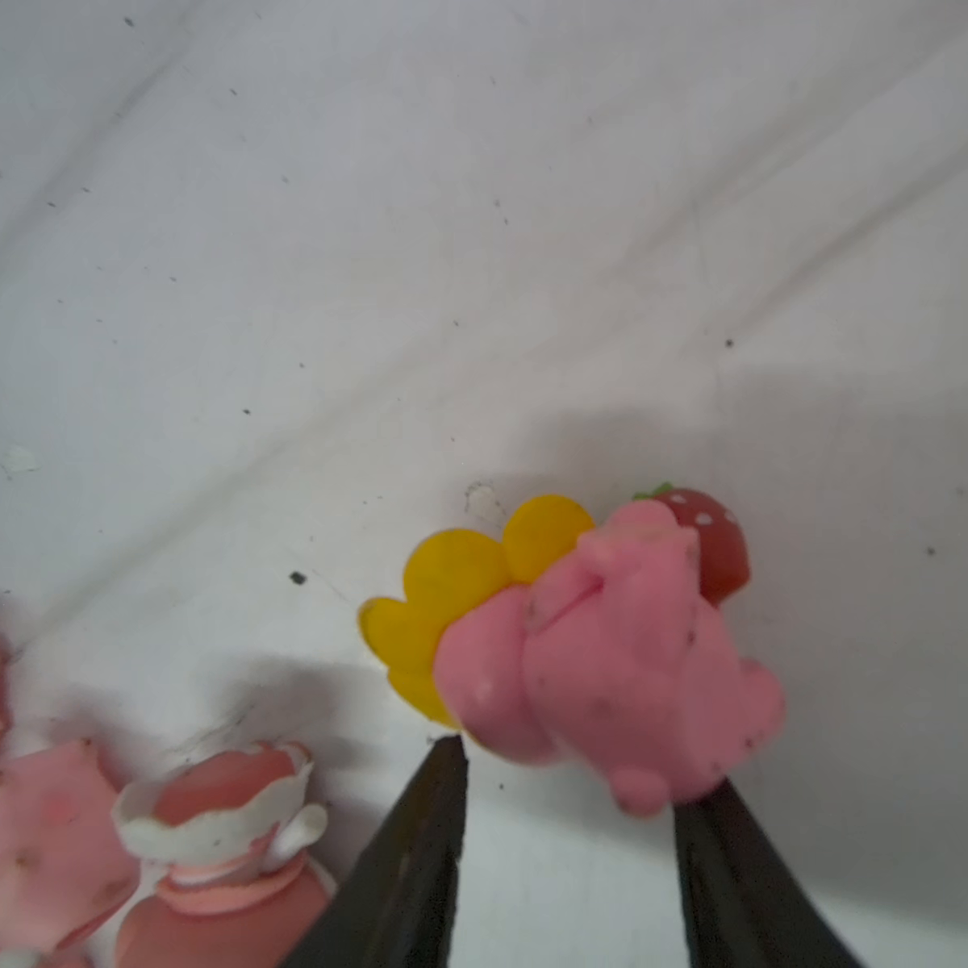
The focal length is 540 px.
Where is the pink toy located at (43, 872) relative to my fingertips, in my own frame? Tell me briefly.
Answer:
It needs 4.5 inches to the left, 1.7 inches down and 0.3 inches forward.
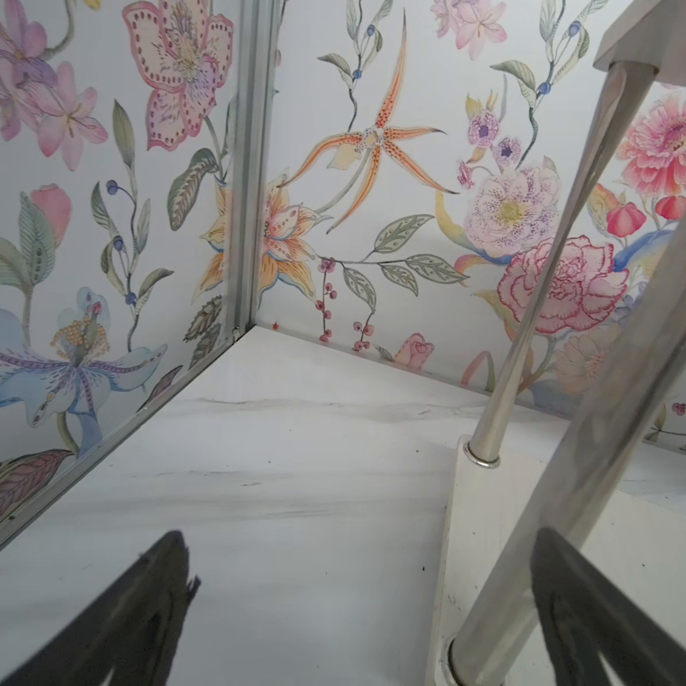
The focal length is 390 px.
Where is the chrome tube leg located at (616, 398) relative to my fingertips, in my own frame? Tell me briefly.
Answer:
It needs 3.1 inches to the right, 0.8 inches up and 1.3 inches forward.
